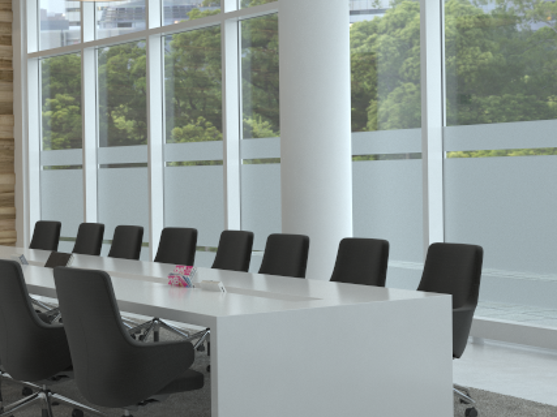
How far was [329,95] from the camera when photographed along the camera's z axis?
1050cm

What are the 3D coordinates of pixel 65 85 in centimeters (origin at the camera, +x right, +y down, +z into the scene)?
(-295, -171, 1589)

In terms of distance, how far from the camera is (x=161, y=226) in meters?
14.1

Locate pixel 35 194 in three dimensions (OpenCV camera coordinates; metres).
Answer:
(-3.49, -0.20, 16.48)

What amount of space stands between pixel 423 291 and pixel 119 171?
331 inches

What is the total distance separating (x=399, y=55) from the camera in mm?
10717

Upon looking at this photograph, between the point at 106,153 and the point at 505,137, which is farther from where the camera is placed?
the point at 106,153

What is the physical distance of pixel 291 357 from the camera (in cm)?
565

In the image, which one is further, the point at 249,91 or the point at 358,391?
the point at 249,91

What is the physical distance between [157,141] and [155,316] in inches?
329

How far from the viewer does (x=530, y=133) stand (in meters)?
9.45

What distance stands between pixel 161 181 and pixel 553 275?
6071 mm

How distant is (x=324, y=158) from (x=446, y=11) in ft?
5.53

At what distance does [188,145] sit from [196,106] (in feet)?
1.60

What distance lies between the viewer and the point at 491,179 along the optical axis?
387 inches

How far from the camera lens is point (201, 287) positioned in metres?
6.68

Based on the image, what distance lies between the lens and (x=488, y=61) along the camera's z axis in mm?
9807

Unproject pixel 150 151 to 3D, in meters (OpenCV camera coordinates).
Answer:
(-1.56, -0.69, 14.01)

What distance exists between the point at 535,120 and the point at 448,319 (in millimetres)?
3590

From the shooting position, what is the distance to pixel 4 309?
6.10 meters

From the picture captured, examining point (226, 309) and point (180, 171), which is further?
point (180, 171)

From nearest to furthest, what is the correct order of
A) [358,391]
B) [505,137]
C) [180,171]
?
[358,391] < [505,137] < [180,171]

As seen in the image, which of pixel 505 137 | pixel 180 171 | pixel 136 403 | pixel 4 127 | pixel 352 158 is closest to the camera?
pixel 136 403
